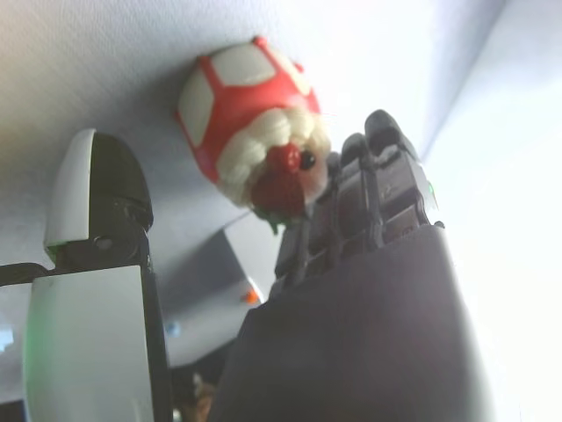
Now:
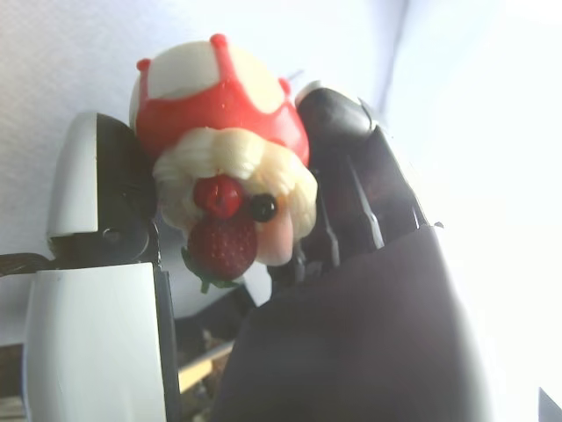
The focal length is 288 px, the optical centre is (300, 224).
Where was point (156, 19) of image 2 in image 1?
hidden
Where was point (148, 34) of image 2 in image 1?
hidden
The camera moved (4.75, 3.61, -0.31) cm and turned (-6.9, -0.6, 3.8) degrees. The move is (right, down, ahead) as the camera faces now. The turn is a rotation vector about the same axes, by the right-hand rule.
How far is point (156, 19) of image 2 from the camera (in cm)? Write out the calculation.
Same point in image 1: hidden, so can't triangulate
Depth by eye: about 15.7 cm
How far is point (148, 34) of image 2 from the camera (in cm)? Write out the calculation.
Same point in image 1: hidden, so can't triangulate
Depth by eye: about 16.1 cm
